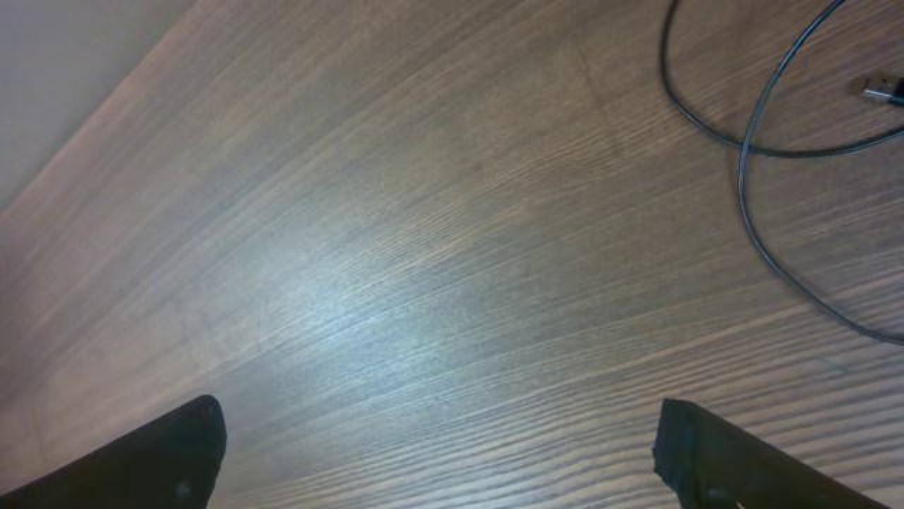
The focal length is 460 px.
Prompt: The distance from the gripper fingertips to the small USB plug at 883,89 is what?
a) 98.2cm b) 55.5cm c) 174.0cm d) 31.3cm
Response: d

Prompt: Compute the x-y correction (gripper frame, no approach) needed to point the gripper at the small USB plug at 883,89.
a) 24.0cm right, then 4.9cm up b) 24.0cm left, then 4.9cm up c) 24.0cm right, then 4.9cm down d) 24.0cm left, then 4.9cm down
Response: a

